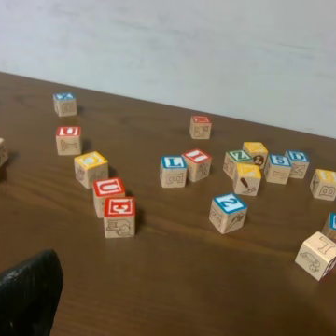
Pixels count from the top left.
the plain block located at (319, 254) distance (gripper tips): 9.2 in
